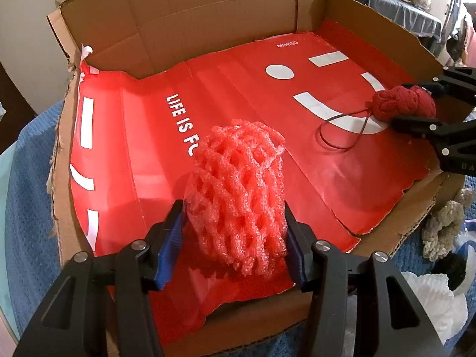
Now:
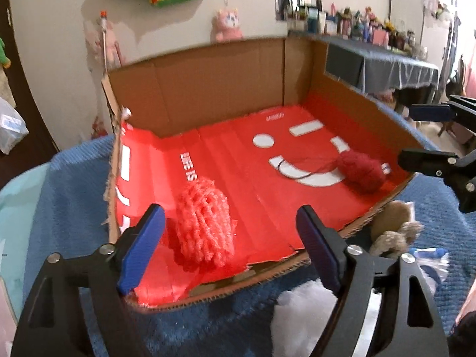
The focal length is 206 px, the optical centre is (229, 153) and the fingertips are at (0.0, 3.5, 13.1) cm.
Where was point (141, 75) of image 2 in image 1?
out of view
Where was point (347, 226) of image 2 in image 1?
[407, 193]
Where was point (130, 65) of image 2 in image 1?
out of view
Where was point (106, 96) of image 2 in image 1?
[56, 35]
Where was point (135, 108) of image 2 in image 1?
[99, 44]
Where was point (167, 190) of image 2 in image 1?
[151, 153]
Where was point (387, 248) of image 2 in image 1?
[449, 221]
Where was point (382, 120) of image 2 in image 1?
[418, 53]
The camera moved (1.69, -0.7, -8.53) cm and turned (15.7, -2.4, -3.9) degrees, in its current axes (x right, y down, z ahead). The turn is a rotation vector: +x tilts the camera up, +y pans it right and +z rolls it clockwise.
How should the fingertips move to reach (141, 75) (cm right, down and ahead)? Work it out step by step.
In image 1: out of view, so can't triangulate
Depth by eye ≈ 25.9 cm
Right of the camera ≈ -12.4 cm
Down from the camera ≈ -11.1 cm
From the fingertips = (right, down, depth) − fingertips = (-12.4, -11.1, 25.9) − (0.0, 3.5, 13.1) = (-12.4, -14.6, 12.8) cm
Would the fingertips close on that exact spot? no
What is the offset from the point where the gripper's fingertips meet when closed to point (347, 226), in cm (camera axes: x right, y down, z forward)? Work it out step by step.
In image 1: (407, 193)
Lens distortion: too large to triangulate
Depth by eye ≈ 17.3 cm
Right of the camera ≈ 11.9 cm
Down from the camera ≈ 7.4 cm
From the fingertips = (right, down, depth) − fingertips = (11.9, 7.4, 17.3) − (0.0, 3.5, 13.1) = (11.9, 3.9, 4.2) cm
Would the fingertips close on that exact spot? no
